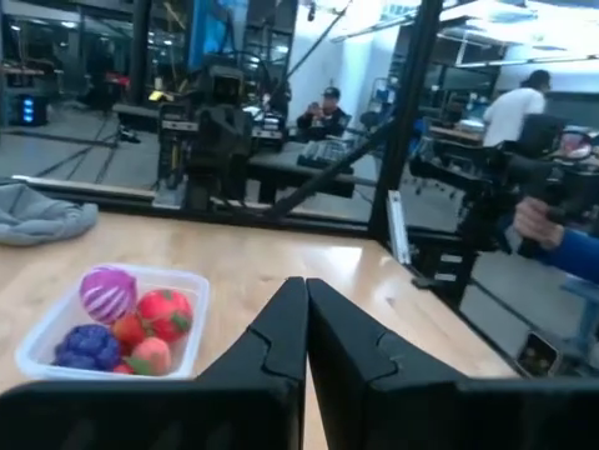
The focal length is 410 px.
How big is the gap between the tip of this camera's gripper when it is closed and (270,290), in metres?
0.433

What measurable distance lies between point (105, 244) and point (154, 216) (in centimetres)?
15.4

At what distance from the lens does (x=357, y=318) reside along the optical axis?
0.080m

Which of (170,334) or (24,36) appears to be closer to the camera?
(170,334)

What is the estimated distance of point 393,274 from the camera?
66.9 cm

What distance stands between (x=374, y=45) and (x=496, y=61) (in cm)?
121.8

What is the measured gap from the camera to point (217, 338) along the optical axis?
41.0 cm

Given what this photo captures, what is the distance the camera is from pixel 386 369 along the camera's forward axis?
6.1cm

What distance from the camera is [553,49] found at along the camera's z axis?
12.753 feet

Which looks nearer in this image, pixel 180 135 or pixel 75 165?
pixel 180 135

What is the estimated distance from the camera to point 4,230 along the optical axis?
19.44 inches

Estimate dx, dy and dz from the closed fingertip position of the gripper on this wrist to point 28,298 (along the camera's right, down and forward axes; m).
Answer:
(-0.293, 0.058, 0.299)

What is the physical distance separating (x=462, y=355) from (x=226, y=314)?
0.888ft

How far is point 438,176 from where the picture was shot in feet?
3.595

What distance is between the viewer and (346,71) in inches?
156.04

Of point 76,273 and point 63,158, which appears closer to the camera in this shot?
point 76,273

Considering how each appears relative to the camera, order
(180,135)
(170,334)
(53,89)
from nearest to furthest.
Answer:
(170,334) → (180,135) → (53,89)

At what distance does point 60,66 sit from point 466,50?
14.742ft

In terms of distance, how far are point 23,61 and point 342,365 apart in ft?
18.434

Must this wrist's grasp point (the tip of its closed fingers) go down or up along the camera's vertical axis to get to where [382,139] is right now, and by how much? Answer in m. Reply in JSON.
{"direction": "up", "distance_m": 0.185}

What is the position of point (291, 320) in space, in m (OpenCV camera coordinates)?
(-0.002, 0.019, 0.078)

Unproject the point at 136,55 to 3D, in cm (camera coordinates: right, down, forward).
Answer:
(-48.1, -49.9, 115.8)

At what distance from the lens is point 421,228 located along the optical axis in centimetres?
91.2

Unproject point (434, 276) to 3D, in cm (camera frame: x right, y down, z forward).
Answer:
(29.0, 11.2, 89.1)

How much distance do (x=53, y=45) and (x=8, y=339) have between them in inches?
209.94

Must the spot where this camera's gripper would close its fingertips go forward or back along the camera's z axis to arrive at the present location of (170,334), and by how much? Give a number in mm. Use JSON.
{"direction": "forward", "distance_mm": 248}

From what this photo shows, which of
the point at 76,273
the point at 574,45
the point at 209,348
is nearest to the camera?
the point at 209,348
